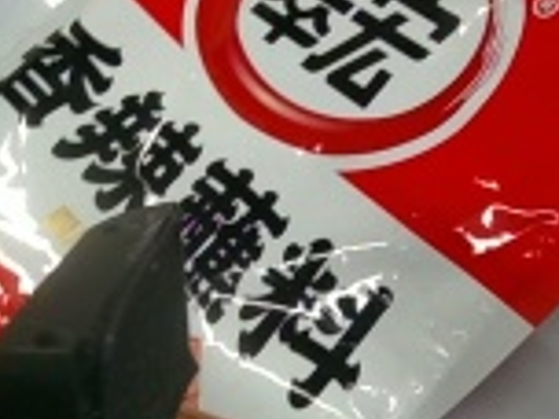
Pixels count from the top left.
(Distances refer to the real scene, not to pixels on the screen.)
The Euclidean distance from point (64, 79) to point (211, 391) measures 8 cm.
The distance from the camera to point (229, 270) is 16 cm.
Going straight from point (273, 270) to point (329, 104) covers 4 cm.
The distance between the camera and point (211, 391) comes out to 15 cm.
Straight-line distance, point (229, 270) to point (325, 45): 5 cm.
From the look of it, point (325, 45) is 17 cm from the camera.
Point (273, 270) has a depth from the camera of 16 cm.
Looking through the camera, point (387, 262) is about 15 cm away.
